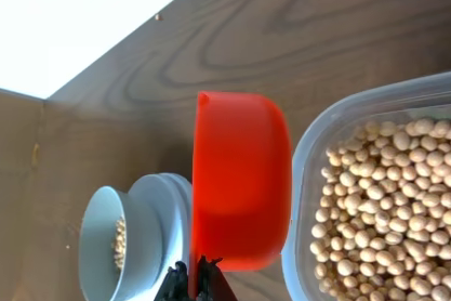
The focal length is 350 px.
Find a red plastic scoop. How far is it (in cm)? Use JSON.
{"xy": [241, 171], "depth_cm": 11.3}
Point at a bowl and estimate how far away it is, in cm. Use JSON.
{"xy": [142, 253], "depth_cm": 31.1}
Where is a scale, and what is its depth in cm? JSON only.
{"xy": [161, 190], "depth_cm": 35.3}
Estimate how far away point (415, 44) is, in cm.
20.9
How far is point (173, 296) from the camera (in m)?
0.08
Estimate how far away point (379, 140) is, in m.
0.16
